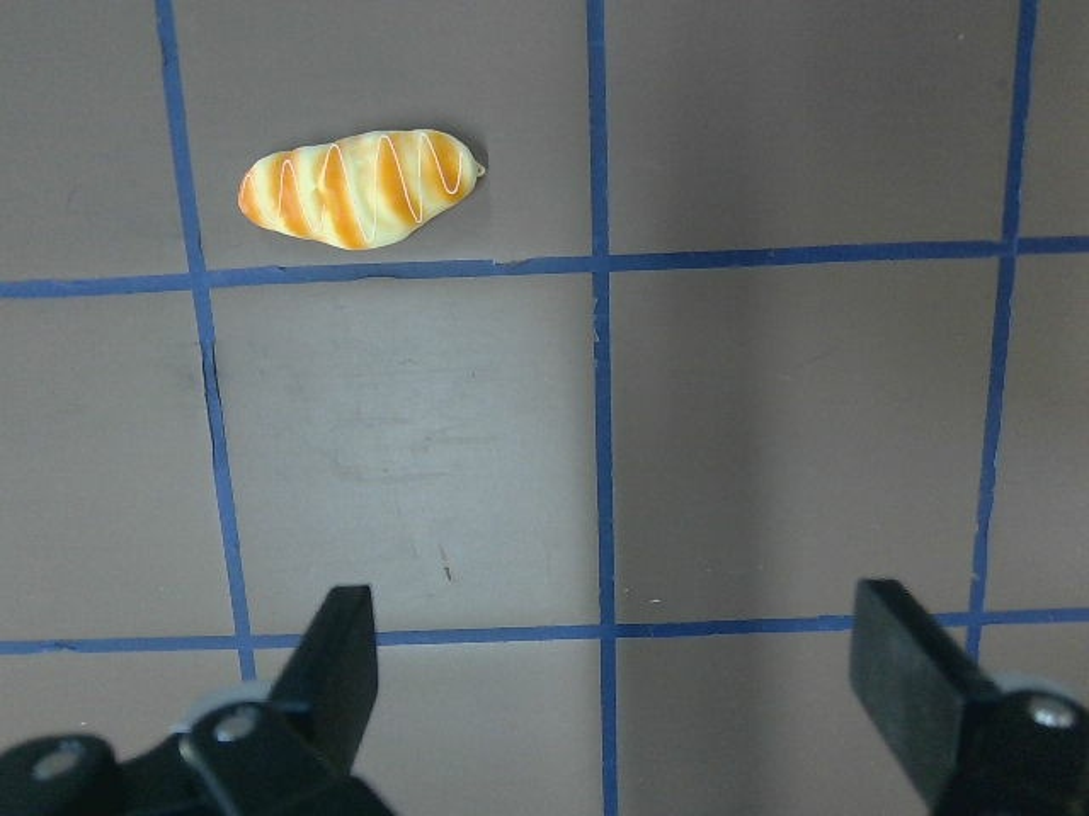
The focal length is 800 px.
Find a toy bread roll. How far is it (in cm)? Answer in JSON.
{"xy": [364, 191], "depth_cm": 43.0}
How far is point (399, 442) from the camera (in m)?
0.498
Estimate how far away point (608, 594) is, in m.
0.520
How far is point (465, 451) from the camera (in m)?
0.499
